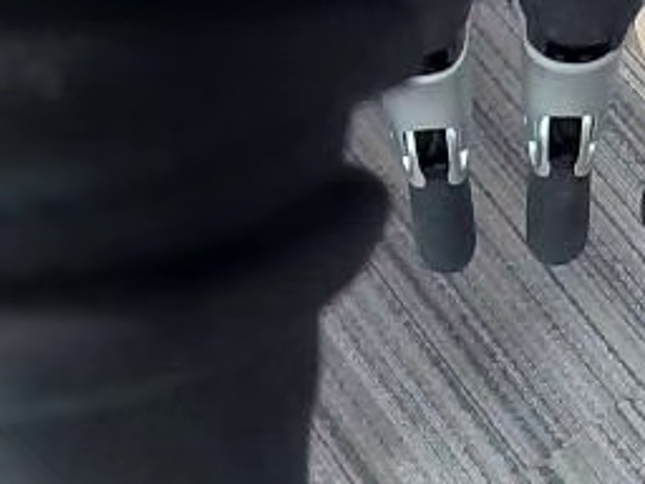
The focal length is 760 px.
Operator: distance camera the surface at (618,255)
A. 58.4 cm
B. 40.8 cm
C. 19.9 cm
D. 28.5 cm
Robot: A
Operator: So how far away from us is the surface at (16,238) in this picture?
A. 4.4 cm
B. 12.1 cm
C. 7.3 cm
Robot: A
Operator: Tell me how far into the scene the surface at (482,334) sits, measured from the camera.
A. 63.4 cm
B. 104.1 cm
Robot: A
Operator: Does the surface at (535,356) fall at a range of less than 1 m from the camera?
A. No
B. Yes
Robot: B
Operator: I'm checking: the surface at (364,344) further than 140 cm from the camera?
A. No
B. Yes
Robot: A
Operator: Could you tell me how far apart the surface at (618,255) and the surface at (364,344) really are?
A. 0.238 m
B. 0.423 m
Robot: A
